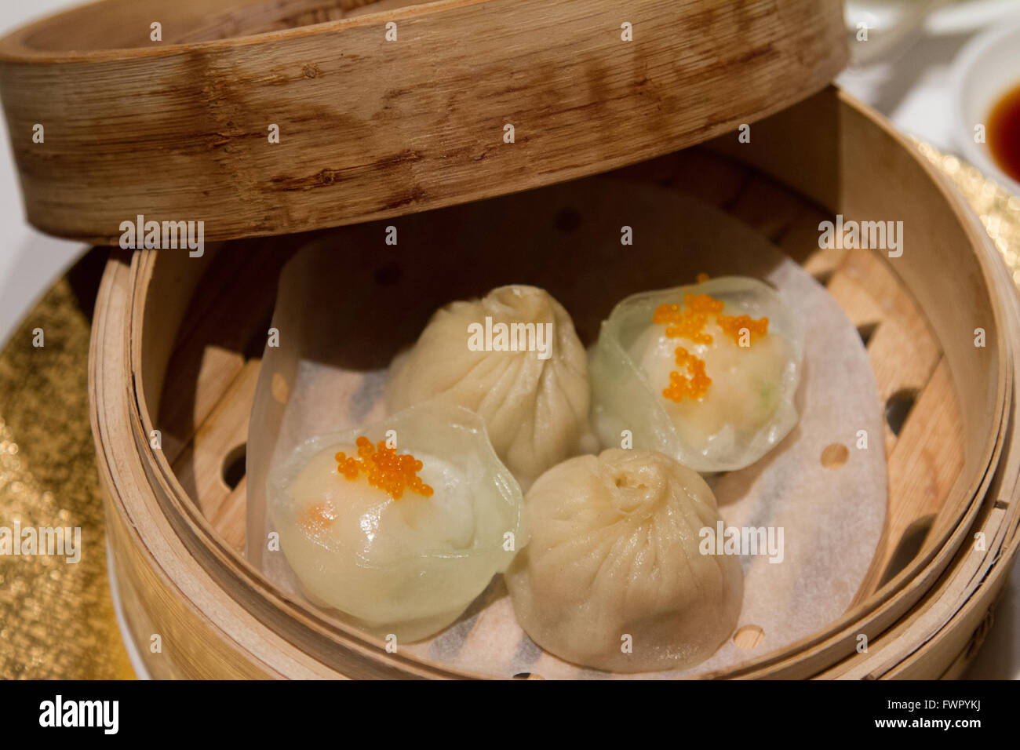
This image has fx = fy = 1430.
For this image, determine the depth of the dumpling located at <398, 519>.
Roughly 11.9 in.
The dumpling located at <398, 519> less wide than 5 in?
Yep.
